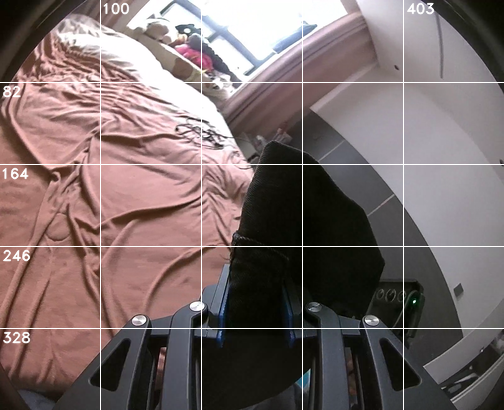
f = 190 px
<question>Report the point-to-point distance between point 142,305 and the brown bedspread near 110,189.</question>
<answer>244mm</answer>
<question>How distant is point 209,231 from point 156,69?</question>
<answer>1082mm</answer>
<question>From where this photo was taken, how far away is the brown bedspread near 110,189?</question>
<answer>323mm</answer>
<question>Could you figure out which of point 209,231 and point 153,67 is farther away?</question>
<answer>point 153,67</answer>
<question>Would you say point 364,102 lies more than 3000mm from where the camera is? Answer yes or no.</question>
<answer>no</answer>
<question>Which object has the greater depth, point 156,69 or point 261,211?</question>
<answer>point 156,69</answer>
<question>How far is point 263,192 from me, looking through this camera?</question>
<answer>92mm</answer>
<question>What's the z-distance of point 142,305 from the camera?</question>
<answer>243mm</answer>
